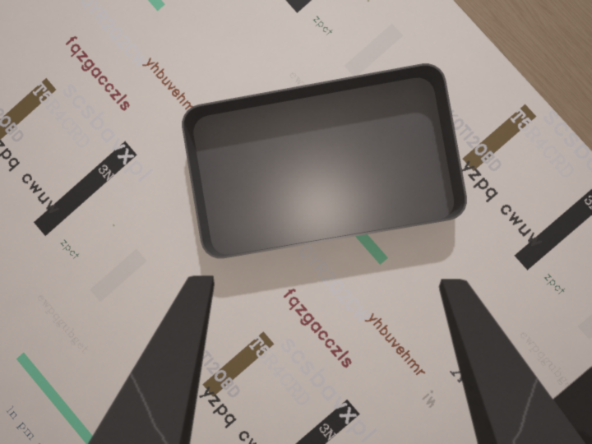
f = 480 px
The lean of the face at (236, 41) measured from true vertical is 90°.
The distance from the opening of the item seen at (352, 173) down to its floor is 3 cm.
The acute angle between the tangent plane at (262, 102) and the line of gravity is 2°.
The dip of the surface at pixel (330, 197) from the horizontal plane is 0°.
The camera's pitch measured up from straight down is 3°.
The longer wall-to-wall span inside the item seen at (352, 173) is 23 cm.
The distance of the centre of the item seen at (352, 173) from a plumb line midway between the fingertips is 7 cm.
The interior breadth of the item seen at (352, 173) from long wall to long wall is 13 cm.
